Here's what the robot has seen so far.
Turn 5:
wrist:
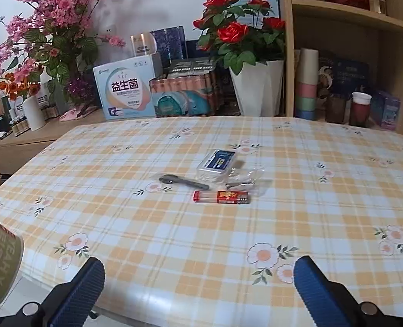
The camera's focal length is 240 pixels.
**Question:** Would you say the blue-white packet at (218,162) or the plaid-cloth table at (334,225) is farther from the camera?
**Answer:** The blue-white packet is further.

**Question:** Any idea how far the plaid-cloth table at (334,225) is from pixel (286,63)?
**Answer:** 0.484 meters or so.

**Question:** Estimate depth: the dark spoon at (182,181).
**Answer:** It's roughly 0.409 meters from the lens.

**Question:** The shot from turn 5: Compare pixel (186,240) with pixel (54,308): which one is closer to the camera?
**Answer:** Pixel (54,308) is the nearer one.

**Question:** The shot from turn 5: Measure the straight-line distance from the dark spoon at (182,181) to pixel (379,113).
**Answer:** Somewhere around 0.733 meters.

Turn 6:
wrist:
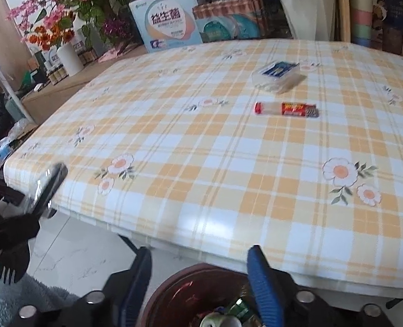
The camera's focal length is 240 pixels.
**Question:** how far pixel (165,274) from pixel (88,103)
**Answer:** Close to 0.555 meters.

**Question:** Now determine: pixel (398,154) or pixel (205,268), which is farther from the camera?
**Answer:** My answer is pixel (205,268).

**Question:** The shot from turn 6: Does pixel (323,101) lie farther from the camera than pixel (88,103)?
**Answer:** no

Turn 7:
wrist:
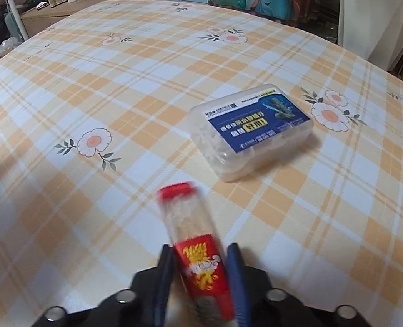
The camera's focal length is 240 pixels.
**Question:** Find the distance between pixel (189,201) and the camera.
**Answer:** The depth is 0.141 meters.

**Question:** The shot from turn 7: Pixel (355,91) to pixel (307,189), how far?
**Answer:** Estimated: 0.169 meters.

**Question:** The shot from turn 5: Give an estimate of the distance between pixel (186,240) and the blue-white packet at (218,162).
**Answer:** I'd say 0.160 meters.

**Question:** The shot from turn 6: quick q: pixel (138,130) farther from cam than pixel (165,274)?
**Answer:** no

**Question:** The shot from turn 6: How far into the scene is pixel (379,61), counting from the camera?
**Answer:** 0.389 meters.

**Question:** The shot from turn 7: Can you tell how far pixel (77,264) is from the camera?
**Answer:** Close to 0.120 meters.

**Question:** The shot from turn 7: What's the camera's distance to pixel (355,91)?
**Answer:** Estimated at 0.226 meters.

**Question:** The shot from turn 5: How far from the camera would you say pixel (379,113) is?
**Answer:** 0.650 meters or so.

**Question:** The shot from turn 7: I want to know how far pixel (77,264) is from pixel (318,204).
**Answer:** I get 0.160 meters.

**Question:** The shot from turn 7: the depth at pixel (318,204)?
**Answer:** Its depth is about 0.143 meters.

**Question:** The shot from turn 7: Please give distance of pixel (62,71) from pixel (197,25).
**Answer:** About 0.208 meters, straight-line.

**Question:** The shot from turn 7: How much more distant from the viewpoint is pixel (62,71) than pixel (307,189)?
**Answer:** 0.114 meters more distance.

